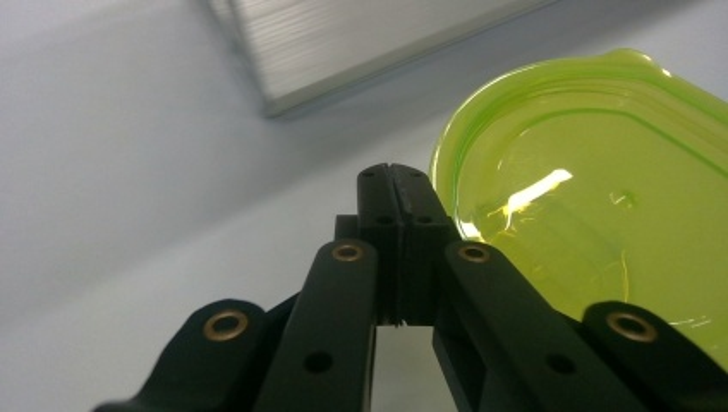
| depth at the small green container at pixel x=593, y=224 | 15.5 centimetres |
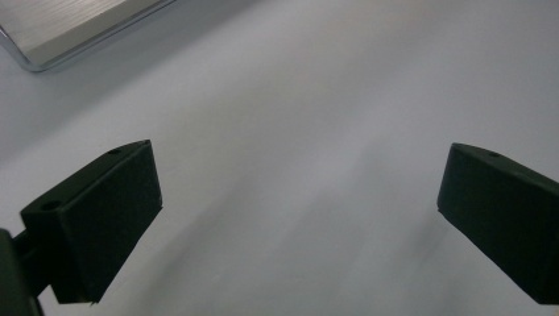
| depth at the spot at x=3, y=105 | 14.9 centimetres |
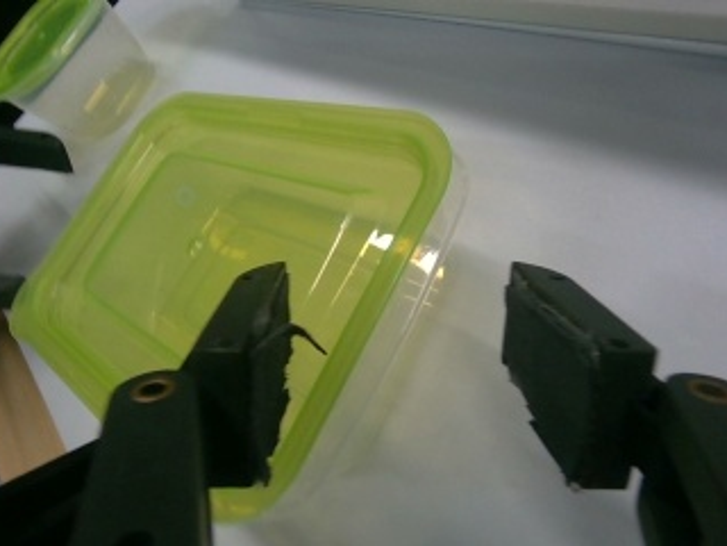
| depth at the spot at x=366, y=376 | 16.1 centimetres |
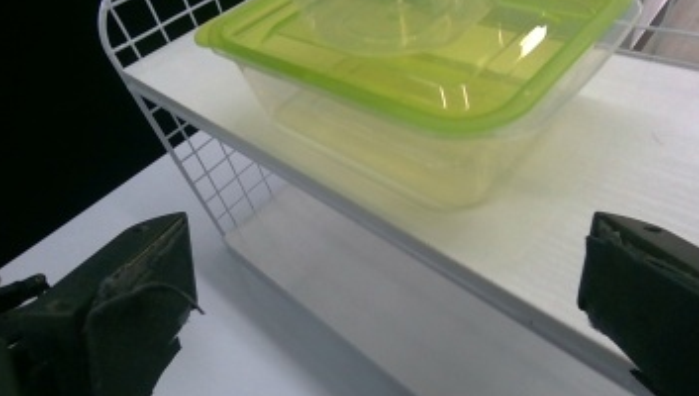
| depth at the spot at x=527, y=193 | 16.1 centimetres |
